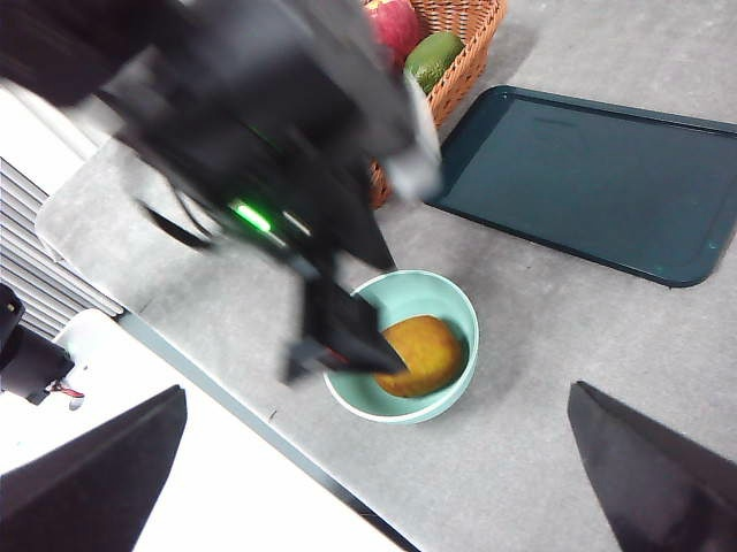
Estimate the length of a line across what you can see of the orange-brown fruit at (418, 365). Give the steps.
Physical size ≈ 6.0 cm
Opposite edges: (418, 315), (418, 396)
Size in the image = 396 − 315 = 81 px
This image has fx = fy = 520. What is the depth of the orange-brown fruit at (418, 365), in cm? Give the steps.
Distance from the camera = focal length × physical size ÷ size in the image = 520 × 6.0 ÷ 81 = 38.5 cm
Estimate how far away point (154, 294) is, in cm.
57.1
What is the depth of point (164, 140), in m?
0.20
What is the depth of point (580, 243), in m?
0.42
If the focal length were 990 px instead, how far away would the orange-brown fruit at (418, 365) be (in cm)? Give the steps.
Distance from the camera = focal length × physical size ÷ size in the image = 990 × 6.0 ÷ 81 = 73.3 cm
